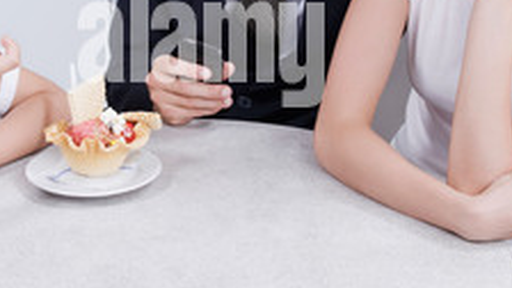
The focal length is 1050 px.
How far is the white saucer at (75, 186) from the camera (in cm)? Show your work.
Edge pixels: (24, 172), (160, 174)
Actual span ≈ 19.2 cm
Apparent span = √((160 - 24)² + (174 - 172)²) = 136 px
Distance = focal length × actual span / apparent span = 1050 × 19.2 / 136 = 148.2 cm
